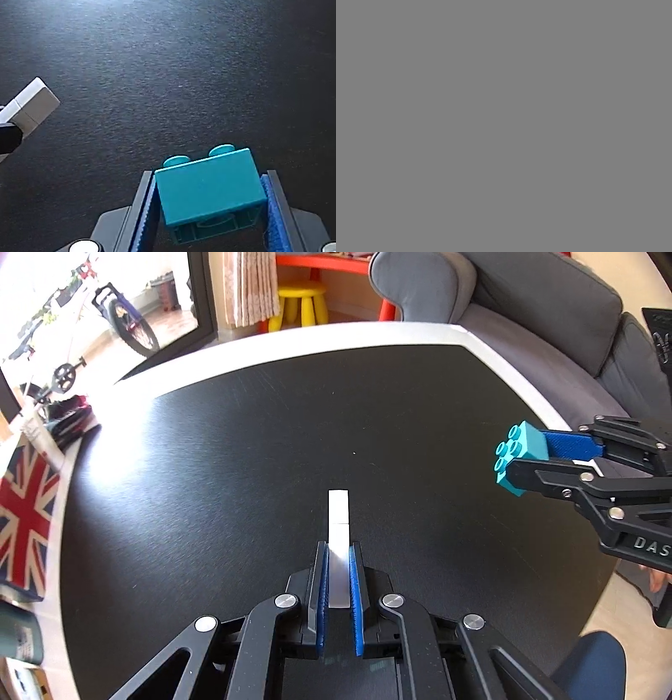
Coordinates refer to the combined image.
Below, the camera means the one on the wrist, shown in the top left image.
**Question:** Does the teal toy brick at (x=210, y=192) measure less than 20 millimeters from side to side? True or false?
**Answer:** False.

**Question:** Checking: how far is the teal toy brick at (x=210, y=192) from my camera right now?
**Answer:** About 107 millimeters.

